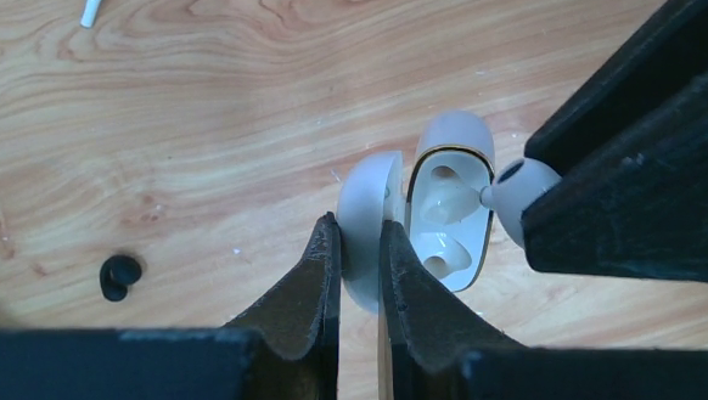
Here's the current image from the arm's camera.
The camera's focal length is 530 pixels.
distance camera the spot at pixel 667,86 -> 8 cm.
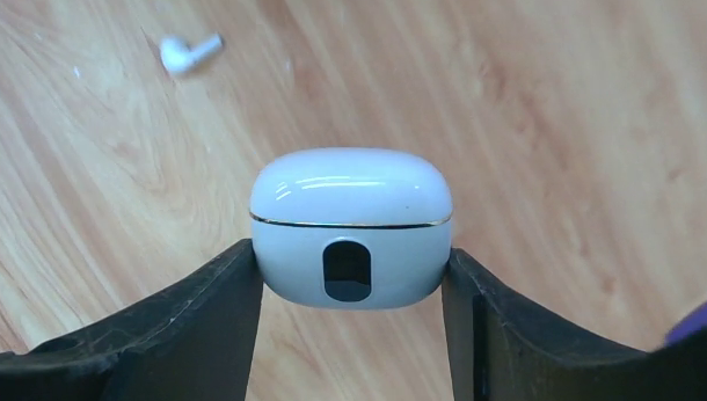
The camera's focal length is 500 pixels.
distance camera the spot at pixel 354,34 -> 28 cm.
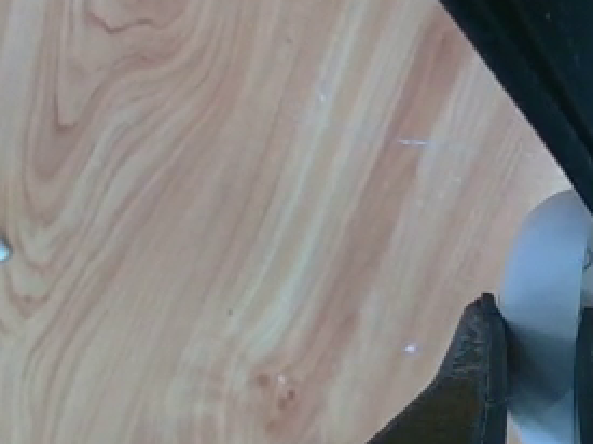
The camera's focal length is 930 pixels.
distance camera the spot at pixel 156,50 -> 32 cm.
